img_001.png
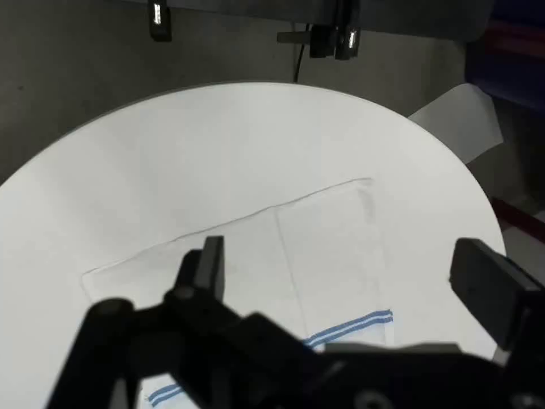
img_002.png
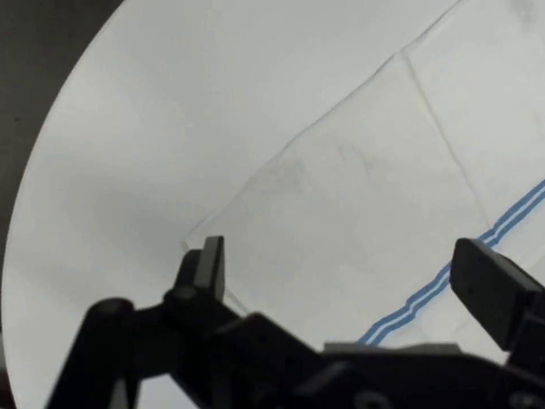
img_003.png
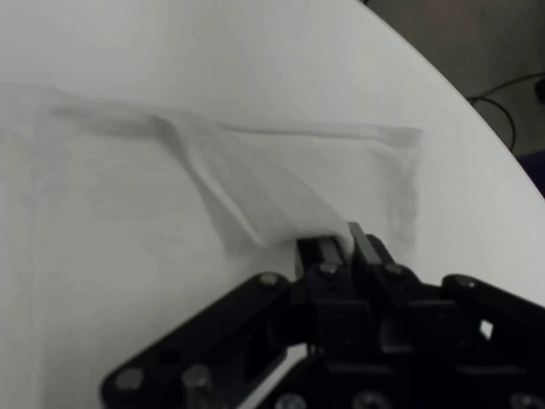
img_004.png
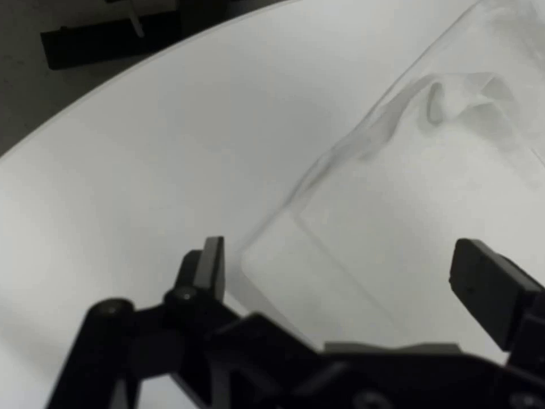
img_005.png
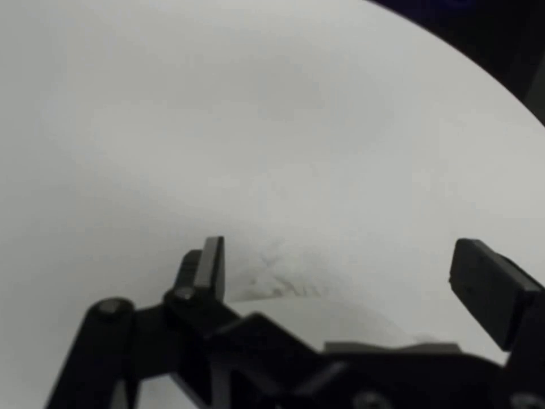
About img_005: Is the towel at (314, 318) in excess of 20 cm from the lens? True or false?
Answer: True.
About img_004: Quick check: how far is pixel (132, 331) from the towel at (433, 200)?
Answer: Around 20.5 cm.
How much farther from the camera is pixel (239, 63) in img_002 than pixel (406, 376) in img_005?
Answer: 26.7 cm.
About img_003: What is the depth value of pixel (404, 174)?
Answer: Around 22.1 cm.
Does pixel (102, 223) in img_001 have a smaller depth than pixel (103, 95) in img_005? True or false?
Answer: False.
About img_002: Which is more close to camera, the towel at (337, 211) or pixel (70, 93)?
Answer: Pixel (70, 93).
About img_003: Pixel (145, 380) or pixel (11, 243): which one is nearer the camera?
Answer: Pixel (145, 380).
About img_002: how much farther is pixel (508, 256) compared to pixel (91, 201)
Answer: Around 14.2 cm.
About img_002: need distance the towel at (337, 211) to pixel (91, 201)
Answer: Around 23.2 cm.
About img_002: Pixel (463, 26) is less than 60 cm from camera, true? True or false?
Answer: True.
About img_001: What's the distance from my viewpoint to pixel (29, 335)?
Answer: Around 55.7 cm.
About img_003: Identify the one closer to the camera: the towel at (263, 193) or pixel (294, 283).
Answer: Pixel (294, 283).
